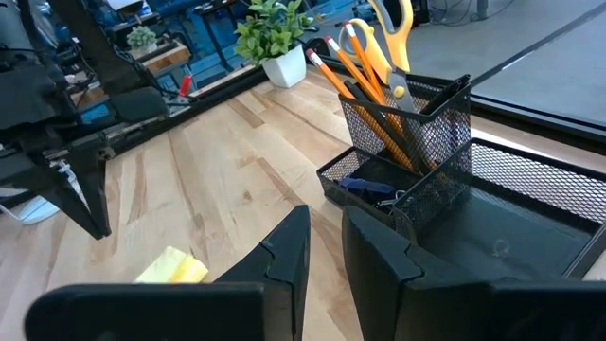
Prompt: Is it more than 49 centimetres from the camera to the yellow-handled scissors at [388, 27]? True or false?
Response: False

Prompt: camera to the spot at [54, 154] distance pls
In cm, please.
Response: 24.3 centimetres

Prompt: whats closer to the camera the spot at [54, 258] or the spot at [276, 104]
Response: The spot at [54, 258]

